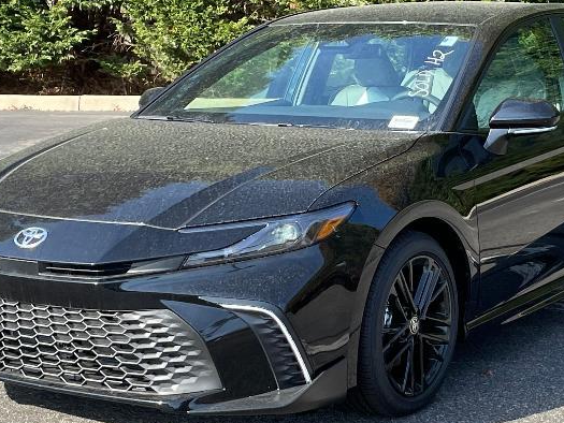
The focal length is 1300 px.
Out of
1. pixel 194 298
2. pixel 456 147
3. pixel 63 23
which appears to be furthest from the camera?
pixel 63 23

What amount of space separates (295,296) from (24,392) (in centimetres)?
141

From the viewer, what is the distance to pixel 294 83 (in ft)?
18.8

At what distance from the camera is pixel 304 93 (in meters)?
5.64

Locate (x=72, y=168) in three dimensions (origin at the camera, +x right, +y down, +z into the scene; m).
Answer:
(-0.78, -0.16, 4.91)

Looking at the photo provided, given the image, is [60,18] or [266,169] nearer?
[266,169]

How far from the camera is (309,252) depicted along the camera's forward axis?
4.25 m

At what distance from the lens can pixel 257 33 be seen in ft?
20.7

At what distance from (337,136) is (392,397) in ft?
3.50

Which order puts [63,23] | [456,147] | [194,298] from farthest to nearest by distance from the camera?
[63,23] > [456,147] > [194,298]

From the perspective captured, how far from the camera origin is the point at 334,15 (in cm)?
618

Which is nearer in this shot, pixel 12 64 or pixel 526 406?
pixel 526 406

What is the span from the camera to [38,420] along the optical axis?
476 centimetres

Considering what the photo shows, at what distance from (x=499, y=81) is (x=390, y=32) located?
57 cm

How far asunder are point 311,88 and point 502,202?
1.04m

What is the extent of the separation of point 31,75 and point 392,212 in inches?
511

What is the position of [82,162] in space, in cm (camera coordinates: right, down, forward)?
(-76, -19, 498)

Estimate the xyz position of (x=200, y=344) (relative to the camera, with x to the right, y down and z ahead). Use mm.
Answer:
(-261, 425, 4190)

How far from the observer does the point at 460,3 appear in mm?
6330

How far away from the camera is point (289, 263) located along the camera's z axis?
13.8ft

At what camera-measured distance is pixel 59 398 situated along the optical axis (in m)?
4.97

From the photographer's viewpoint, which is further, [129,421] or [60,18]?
[60,18]

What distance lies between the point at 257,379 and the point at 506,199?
148 centimetres
